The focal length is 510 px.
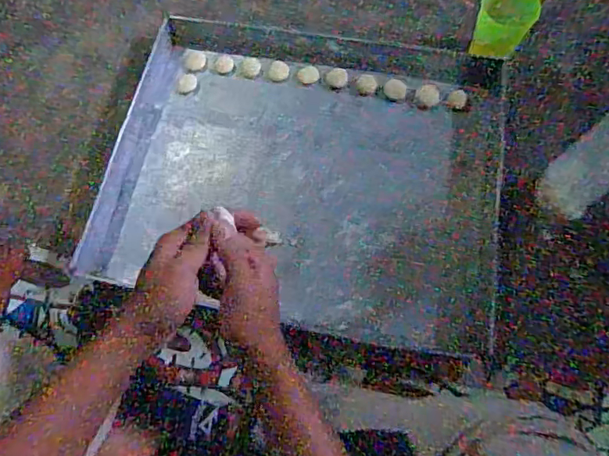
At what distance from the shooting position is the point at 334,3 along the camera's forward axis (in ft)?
2.661

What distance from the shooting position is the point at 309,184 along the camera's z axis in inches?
27.94

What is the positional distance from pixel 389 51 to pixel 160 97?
0.355m

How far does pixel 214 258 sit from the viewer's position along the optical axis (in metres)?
0.450

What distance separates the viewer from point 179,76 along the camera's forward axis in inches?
30.67

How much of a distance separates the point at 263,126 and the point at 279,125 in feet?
0.083

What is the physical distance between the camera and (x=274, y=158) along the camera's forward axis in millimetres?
738

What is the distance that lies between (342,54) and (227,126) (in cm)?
21.1

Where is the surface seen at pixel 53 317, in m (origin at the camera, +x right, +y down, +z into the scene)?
(-0.328, 0.116, 0.679)

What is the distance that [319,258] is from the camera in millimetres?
678

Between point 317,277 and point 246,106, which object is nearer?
point 317,277

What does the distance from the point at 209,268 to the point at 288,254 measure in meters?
0.253

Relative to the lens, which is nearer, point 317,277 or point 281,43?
point 317,277

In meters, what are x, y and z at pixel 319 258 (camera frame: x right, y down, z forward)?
(0.019, 0.040, 0.678)

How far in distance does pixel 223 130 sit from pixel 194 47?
15.4 centimetres

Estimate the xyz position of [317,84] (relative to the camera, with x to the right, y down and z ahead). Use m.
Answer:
(0.019, -0.220, 0.771)

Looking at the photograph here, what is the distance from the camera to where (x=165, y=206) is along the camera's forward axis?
0.733 m

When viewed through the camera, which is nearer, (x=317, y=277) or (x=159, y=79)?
(x=317, y=277)

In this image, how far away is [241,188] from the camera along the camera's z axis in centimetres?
73.5

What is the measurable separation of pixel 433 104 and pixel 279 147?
0.745ft

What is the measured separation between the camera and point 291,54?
31.07 inches
